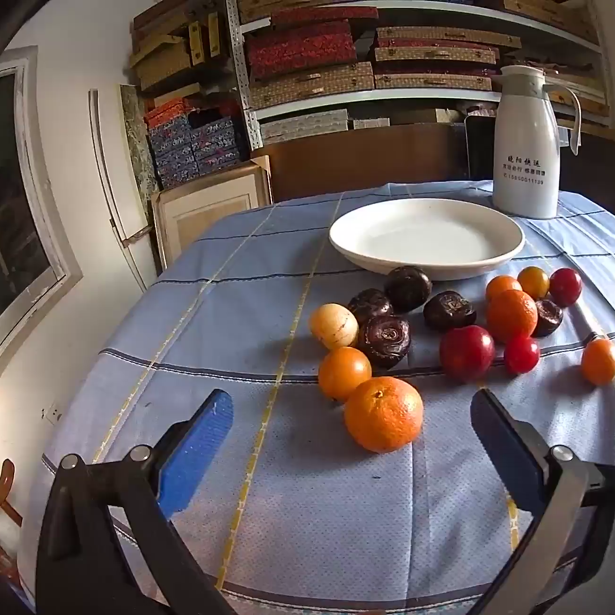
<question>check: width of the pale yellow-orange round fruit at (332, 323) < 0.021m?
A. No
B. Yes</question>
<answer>A</answer>
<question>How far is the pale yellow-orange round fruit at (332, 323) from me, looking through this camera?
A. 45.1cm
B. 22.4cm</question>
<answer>B</answer>
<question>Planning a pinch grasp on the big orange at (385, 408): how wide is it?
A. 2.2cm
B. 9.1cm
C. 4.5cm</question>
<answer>C</answer>
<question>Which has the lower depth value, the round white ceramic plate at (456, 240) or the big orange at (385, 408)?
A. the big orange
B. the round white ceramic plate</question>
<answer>A</answer>
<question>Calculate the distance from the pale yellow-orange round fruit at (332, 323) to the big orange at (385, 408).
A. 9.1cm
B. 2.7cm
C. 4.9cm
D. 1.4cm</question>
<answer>A</answer>
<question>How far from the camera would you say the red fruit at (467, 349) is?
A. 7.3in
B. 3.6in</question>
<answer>A</answer>
